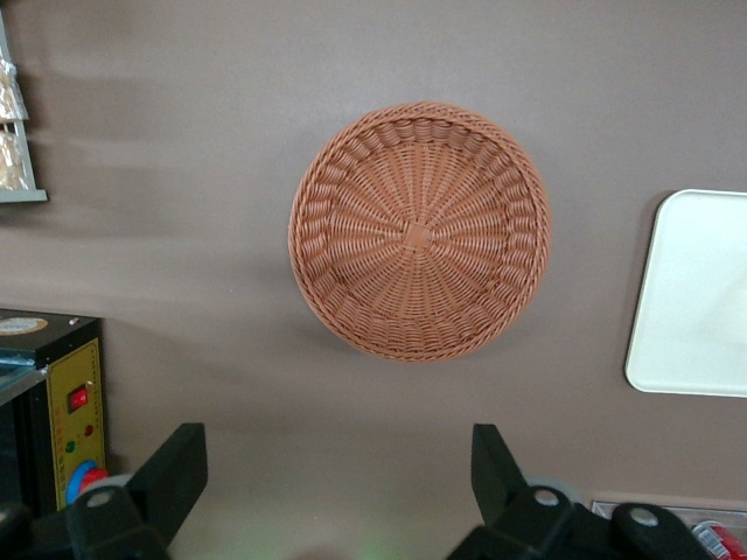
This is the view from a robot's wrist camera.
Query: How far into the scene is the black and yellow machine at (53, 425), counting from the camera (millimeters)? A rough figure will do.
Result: 513 millimeters
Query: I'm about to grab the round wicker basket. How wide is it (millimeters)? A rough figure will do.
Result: 290 millimeters
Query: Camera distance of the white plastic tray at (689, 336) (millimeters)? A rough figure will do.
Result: 587 millimeters
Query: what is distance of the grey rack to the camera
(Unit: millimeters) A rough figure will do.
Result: 535 millimeters
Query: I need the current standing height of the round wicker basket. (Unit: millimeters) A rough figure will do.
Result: 60 millimeters
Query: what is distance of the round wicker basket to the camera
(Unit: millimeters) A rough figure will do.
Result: 558 millimeters
